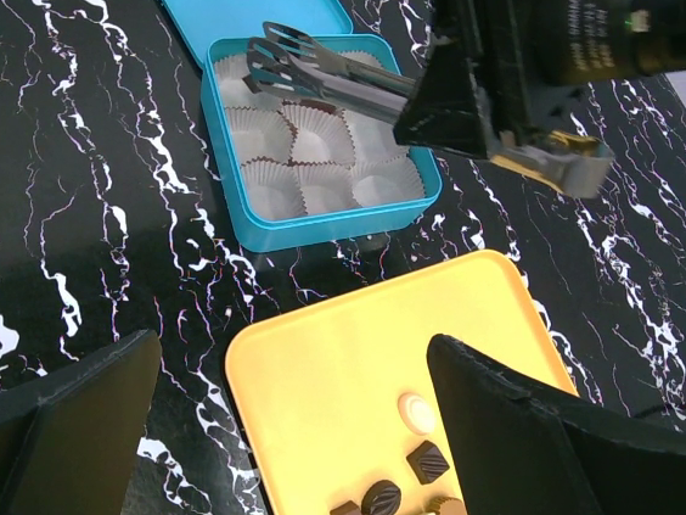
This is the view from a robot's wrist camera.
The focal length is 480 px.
How far forward until the jaws are level with the chocolate at <380, 505>? Report lengths in centimeters.
=> About 2.6 cm.
Give me the side offset to the orange tray at <320, 373>, measured from the fingertips. Report lengths in centimeters.
=> Just about 1.9 cm right.
Am I to the right of the chocolate at <380, 505>, meaning I should slide left?
=> no
